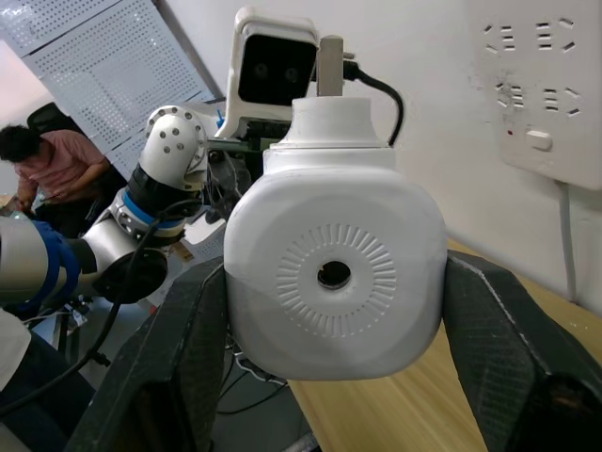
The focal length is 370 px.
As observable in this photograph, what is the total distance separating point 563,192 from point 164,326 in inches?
13.69

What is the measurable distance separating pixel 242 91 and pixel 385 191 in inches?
6.19

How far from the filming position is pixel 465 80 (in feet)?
1.078

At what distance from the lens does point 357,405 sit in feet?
1.278

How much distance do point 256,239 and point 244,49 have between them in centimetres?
15.1

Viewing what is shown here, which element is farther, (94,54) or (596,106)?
(94,54)

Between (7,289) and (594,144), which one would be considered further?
(7,289)

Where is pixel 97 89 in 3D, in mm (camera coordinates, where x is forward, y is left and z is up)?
(1245, 700, 469)

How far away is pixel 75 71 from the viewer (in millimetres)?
1202

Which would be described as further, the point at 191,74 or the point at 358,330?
the point at 191,74

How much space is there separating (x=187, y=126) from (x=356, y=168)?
0.809ft

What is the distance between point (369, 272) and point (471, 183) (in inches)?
14.80

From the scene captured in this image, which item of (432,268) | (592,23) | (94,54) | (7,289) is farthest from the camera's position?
(94,54)

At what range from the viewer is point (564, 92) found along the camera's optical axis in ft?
0.735

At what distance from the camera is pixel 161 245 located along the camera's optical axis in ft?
1.176

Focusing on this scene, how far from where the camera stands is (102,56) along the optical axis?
1201 mm

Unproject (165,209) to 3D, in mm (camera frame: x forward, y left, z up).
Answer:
(333, 124, 15)

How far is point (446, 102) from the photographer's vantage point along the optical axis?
369 millimetres

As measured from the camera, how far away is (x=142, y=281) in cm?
35.2

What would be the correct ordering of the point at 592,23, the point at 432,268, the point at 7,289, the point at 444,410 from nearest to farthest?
the point at 432,268 → the point at 592,23 → the point at 7,289 → the point at 444,410

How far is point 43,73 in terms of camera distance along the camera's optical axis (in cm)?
118.3

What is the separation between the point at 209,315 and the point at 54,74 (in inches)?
57.60

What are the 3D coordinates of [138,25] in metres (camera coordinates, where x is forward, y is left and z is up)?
(1.184, 0.532, 0.657)
